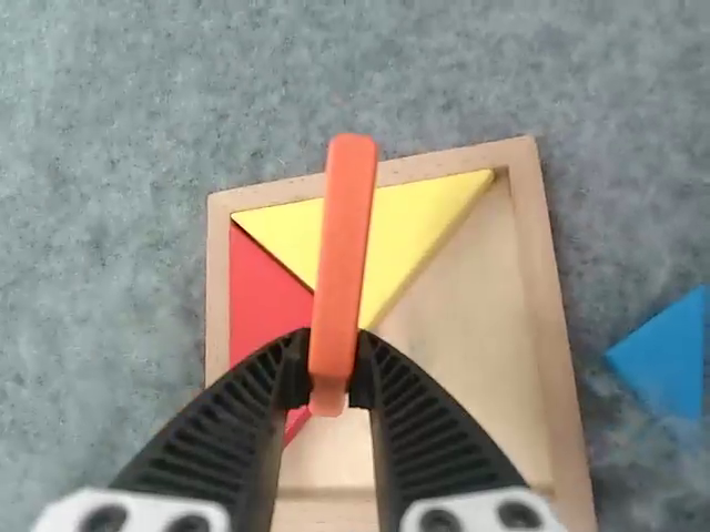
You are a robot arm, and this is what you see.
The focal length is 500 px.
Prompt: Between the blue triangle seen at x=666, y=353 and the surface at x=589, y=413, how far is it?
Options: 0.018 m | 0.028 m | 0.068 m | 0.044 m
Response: 0.028 m

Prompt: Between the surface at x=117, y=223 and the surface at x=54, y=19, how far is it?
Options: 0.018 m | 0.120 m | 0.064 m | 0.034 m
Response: 0.120 m

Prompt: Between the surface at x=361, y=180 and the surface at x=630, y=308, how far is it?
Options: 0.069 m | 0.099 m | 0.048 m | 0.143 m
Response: 0.099 m

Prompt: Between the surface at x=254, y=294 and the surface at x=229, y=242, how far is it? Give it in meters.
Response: 0.023 m

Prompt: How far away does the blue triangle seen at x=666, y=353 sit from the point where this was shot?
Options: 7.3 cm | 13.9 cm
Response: 13.9 cm

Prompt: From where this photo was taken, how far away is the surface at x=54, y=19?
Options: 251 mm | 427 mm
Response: 251 mm

